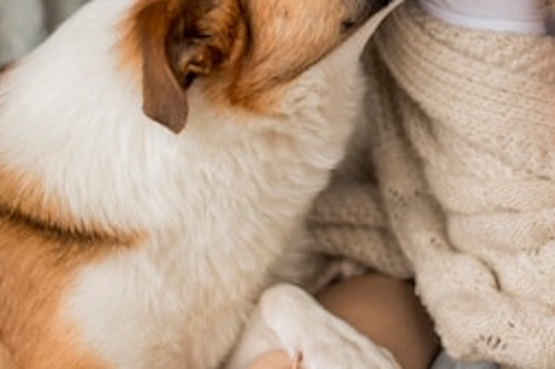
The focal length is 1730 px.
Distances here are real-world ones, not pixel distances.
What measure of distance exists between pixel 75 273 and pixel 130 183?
0.10 meters

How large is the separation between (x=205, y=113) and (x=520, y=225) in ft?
1.10

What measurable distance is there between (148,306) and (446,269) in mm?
301

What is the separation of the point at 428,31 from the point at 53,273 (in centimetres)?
44

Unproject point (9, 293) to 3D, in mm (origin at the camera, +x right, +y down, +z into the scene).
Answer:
(-267, 108, 1769)

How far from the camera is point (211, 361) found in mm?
1827

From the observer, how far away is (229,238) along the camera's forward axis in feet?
5.86

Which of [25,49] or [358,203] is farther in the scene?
[25,49]

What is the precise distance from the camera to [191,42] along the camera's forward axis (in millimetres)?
1680

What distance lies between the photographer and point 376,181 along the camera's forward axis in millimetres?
1967

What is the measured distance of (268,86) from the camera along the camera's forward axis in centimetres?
173

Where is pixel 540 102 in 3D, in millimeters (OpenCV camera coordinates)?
(264, -82, 1723)

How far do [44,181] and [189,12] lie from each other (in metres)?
0.24

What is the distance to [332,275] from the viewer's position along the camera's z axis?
6.46 feet

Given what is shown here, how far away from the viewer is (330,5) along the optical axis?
1708mm

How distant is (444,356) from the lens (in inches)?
72.2

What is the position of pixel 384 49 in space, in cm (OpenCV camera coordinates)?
(11, -14, 182)

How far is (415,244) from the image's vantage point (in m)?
1.81

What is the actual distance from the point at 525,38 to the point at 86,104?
1.47ft

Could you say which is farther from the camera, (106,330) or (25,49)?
(25,49)
